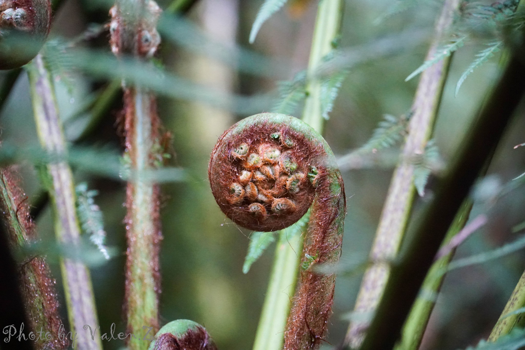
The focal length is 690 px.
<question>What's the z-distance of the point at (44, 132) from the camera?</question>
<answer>426 mm</answer>
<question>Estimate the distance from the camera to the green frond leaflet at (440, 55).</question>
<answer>328 mm</answer>
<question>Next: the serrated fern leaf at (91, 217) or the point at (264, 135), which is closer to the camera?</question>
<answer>the point at (264, 135)</answer>
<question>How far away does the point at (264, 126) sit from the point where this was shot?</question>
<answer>305 mm</answer>
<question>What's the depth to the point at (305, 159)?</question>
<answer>309 mm</answer>
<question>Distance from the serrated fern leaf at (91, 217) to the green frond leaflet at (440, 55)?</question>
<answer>219 mm</answer>
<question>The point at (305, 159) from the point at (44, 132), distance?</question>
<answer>193 mm</answer>
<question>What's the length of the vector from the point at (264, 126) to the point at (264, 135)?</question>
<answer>5 mm</answer>
